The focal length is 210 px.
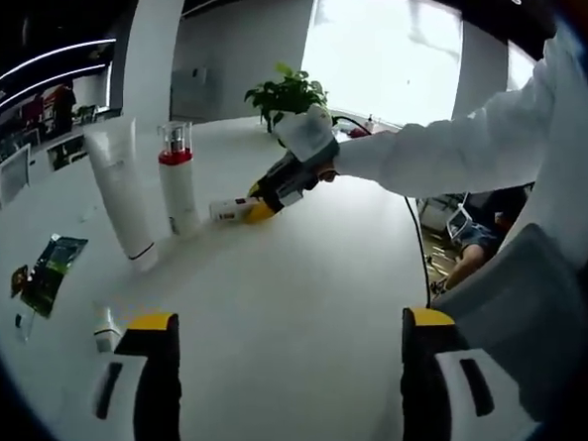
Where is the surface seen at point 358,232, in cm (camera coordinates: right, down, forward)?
(11.5, 2.1, 36.1)

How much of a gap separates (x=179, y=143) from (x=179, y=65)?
3659mm

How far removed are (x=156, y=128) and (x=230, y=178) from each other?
101.67 inches

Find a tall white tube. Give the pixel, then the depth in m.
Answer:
(118,192), 0.150 m

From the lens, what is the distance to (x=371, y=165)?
0.276 metres

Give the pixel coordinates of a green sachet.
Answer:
(49, 276)

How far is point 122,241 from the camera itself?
0.175 m

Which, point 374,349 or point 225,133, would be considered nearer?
point 374,349

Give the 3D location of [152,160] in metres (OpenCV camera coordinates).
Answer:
(-0.438, -0.185, 0.521)

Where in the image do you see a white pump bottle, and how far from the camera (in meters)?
(177,187), 0.229 meters

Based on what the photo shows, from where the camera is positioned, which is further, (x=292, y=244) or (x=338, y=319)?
(x=292, y=244)

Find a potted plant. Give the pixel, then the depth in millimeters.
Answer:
[289, 93], 804 millimeters

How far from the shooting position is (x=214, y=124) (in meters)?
1.065

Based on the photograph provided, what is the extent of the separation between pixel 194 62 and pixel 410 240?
355.5 cm

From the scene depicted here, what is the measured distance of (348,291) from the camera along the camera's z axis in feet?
0.814

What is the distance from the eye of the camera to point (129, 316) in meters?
0.158

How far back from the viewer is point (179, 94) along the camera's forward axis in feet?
8.380

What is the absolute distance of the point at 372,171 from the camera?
0.281 meters

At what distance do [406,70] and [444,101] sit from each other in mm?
533

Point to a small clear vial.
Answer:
[231, 209]

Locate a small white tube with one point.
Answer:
[104, 328]

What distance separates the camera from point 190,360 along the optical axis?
0.146 meters

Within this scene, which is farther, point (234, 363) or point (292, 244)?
point (292, 244)
